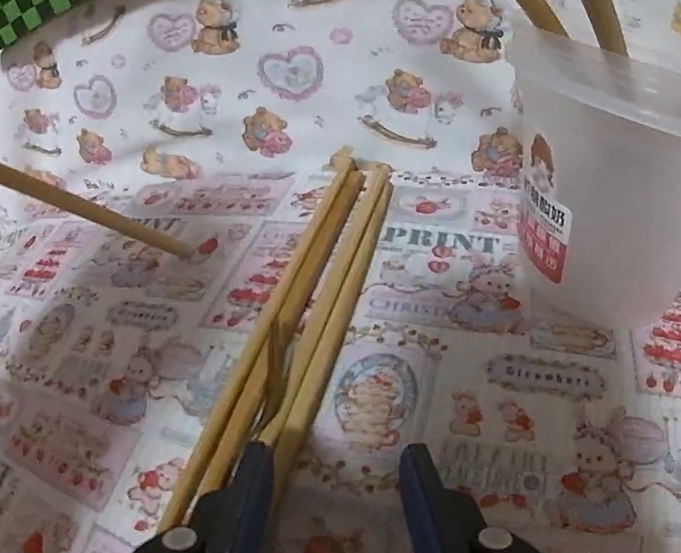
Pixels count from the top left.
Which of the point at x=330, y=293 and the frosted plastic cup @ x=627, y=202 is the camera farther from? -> The point at x=330, y=293.
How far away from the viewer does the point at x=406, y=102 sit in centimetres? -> Around 21.7 centimeters.
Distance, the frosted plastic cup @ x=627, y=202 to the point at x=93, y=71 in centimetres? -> Around 28.5 centimeters.
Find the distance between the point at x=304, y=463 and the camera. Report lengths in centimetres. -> Around 13.0 centimeters.
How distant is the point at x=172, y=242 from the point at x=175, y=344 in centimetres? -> Around 6.5 centimeters.
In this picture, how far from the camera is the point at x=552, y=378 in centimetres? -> Around 13.8 centimeters.
